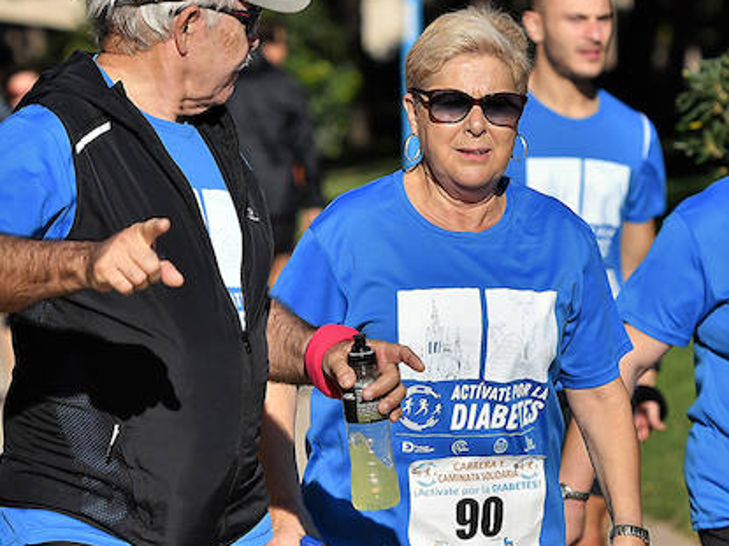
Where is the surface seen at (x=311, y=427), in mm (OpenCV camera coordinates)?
(-96, 282, 9122)

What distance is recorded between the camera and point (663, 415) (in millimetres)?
12886

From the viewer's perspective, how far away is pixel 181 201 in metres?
8.16

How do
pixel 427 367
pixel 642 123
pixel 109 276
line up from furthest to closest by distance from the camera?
pixel 642 123 → pixel 427 367 → pixel 109 276

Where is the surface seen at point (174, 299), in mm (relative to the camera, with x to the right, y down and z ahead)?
(-306, 43, 8071)

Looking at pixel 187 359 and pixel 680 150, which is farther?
pixel 680 150

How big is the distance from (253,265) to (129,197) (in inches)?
15.5

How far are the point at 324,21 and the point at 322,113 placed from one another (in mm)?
1270

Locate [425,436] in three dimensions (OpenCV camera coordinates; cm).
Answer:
(11, 29, 879)

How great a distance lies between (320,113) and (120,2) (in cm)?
6055

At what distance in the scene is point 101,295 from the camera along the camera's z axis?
8.00 metres

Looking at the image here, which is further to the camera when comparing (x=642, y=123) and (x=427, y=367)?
(x=642, y=123)

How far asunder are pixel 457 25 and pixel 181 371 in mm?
1306

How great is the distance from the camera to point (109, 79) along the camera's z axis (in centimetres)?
830

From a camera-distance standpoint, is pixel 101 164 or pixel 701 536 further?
pixel 701 536

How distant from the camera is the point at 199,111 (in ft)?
27.6

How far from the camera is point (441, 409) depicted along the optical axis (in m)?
8.80

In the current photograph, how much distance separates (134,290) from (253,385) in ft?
3.08

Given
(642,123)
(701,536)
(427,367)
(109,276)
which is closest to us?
(109,276)

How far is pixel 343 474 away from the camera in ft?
29.1

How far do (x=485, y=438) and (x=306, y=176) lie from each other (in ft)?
54.7

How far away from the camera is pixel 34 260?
7.35 meters

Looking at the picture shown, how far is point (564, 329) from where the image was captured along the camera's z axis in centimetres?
915
